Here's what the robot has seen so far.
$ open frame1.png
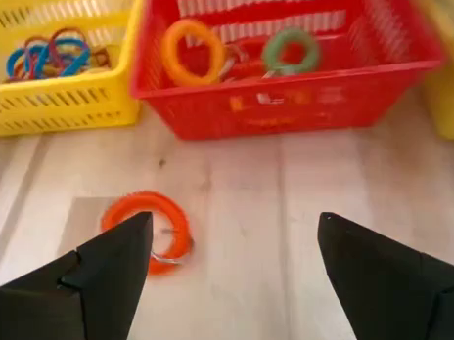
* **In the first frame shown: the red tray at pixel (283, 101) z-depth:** 17 centimetres.
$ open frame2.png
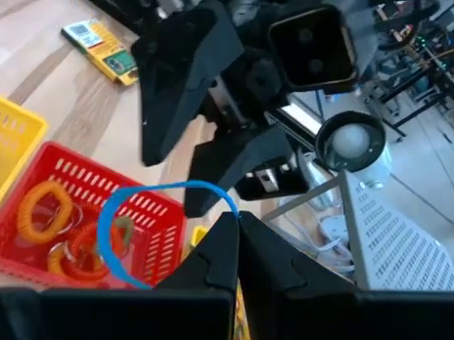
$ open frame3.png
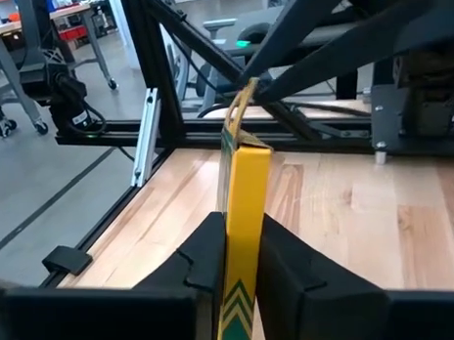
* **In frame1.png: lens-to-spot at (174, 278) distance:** 17 centimetres.
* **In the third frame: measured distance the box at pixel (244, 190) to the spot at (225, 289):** 3 centimetres.
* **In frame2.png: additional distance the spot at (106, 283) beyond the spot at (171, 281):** 22 centimetres.
